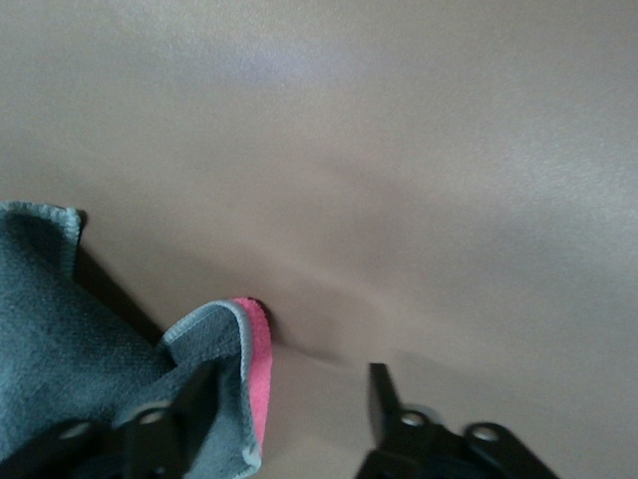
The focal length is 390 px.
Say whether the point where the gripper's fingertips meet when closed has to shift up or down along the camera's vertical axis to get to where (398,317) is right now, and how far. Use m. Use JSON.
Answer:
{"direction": "up", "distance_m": 0.026}

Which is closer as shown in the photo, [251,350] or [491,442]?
[491,442]

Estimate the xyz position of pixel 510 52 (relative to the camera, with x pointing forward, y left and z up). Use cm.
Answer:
(14.0, -6.9, 6.9)

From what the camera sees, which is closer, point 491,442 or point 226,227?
point 491,442

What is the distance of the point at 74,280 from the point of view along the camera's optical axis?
0.180 m

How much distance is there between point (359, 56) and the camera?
14.4cm

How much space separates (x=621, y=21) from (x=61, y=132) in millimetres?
218

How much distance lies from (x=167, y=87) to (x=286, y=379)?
139 millimetres

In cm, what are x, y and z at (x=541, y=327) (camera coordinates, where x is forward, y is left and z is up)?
(16.9, -9.7, -3.8)

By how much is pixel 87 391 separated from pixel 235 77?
14.0 centimetres

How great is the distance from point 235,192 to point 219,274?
0.127ft

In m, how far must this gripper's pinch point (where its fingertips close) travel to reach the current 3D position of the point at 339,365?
0.026

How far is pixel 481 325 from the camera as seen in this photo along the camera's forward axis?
17.0 cm

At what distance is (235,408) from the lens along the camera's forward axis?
17.0cm

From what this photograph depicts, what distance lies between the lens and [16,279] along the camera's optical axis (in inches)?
5.87

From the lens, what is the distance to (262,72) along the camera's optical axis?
5.83 inches

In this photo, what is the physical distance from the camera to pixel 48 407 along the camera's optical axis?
149mm

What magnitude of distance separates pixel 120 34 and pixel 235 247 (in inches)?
3.73

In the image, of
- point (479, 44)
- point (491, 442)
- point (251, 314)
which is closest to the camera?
point (491, 442)

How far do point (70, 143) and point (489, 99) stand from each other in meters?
0.171

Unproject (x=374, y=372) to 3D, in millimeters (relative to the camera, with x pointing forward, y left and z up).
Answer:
(144, -20, -49)

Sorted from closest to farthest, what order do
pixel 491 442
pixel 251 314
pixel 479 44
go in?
pixel 491 442
pixel 479 44
pixel 251 314

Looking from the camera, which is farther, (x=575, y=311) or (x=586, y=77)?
(x=575, y=311)

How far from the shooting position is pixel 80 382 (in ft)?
0.506

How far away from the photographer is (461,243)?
0.528 ft

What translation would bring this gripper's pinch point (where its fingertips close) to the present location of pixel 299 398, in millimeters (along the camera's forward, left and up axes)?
(24, 0, -17)

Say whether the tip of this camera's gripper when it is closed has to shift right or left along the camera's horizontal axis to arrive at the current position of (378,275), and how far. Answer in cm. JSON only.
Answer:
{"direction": "right", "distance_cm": 3.5}
